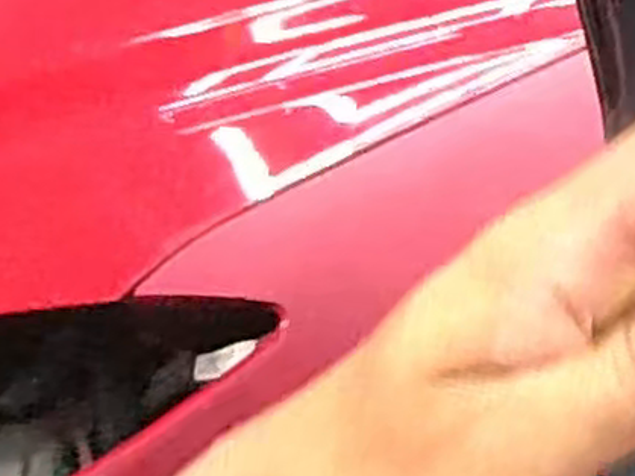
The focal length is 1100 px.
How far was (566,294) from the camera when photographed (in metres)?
0.21

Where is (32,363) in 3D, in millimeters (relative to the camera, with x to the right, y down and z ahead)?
(-229, 103, 908)

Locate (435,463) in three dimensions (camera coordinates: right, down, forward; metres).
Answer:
(0.022, 0.043, 0.205)

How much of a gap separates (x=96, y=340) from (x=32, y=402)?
0.235 ft

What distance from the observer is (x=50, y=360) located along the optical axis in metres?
0.92

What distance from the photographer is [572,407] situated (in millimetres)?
199

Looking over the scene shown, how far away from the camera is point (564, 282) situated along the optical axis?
0.21 metres

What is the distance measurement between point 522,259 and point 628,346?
26 mm

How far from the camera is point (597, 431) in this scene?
0.20m

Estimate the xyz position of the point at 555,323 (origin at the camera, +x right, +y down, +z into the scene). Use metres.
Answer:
(0.046, 0.016, 0.207)

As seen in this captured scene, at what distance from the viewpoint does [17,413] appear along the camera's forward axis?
2.996 ft

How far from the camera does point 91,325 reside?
0.93 metres

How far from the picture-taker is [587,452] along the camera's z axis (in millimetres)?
198

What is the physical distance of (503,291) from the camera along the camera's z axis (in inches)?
8.22
